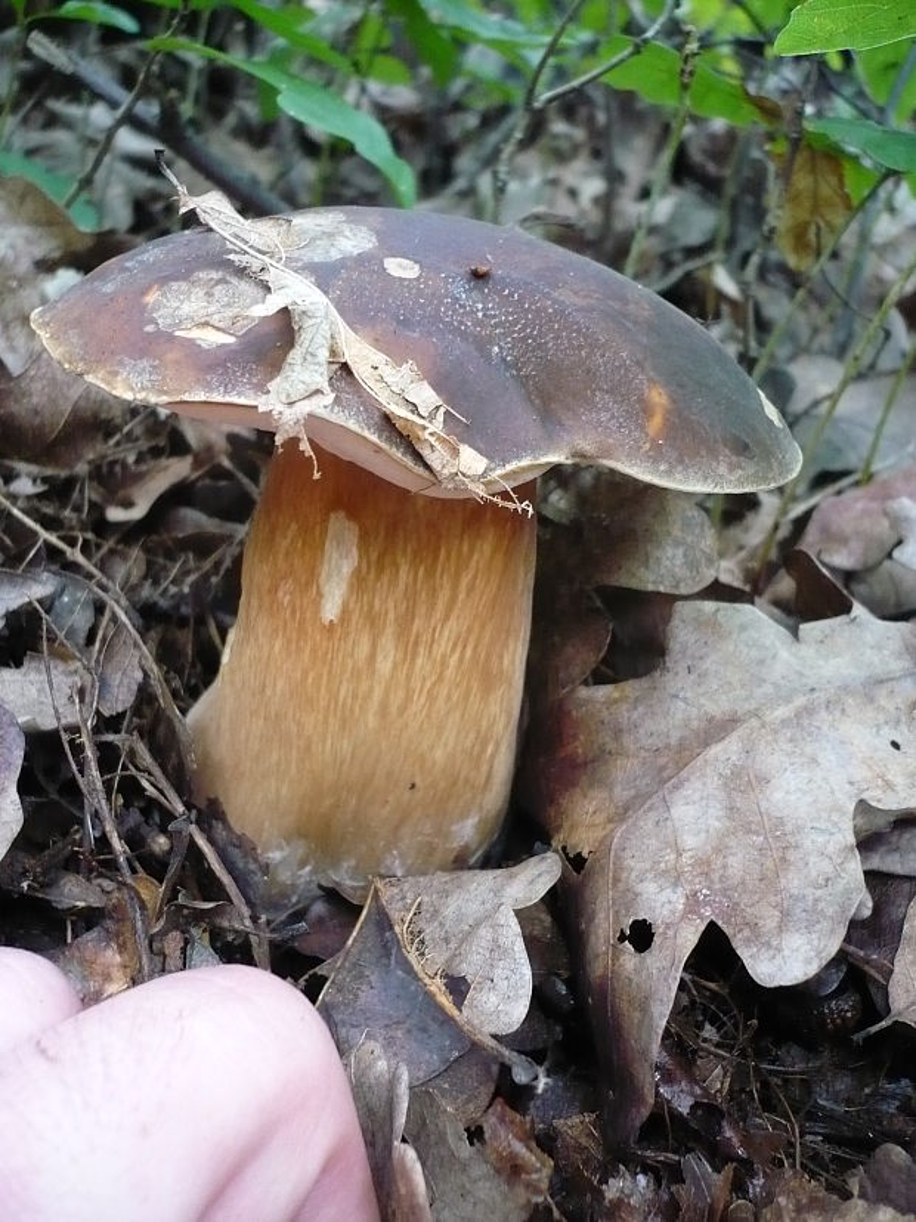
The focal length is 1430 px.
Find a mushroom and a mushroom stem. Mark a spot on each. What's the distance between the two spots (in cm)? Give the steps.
Mushroom: at (399, 497), depth ≈ 20.2 cm
Mushroom stem: at (368, 674), depth ≈ 21.0 cm
Difference in the image plane ≈ 2.6 cm
Depth difference = 21.0 - 20.2 = 0.8 cm
Total distance = √(difference in the image plane² + depth difference²) = √(2.6² + 0.8²) = 2.7 cm
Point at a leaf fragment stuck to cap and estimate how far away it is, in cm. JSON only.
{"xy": [336, 350], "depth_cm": 17.4}
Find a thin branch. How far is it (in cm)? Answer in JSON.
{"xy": [164, 129], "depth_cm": 30.8}
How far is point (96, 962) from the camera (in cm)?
19.8
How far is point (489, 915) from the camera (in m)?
0.202
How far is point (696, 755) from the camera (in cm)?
21.7
